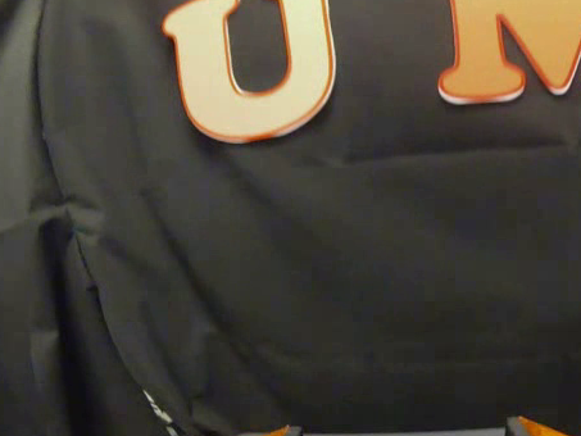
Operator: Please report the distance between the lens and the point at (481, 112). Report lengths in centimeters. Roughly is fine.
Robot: Roughly 53cm.
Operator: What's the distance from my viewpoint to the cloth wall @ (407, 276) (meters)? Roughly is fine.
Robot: Roughly 0.64m.
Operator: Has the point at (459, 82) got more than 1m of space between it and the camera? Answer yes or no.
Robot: No.
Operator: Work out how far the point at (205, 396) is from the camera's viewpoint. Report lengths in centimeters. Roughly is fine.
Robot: Roughly 86cm.
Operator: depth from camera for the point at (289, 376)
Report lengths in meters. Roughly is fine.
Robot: Roughly 0.79m.
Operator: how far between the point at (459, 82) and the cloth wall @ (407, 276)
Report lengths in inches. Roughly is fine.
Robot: Roughly 14in.
